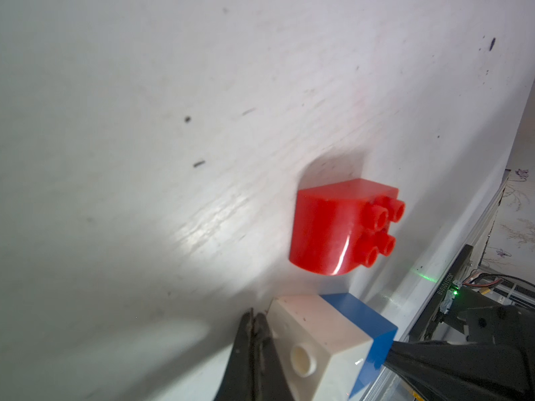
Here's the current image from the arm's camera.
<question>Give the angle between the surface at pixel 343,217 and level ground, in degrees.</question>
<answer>27</answer>
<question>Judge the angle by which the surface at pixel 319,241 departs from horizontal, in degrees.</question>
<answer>54</answer>
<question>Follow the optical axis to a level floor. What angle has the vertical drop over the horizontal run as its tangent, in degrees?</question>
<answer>47</answer>
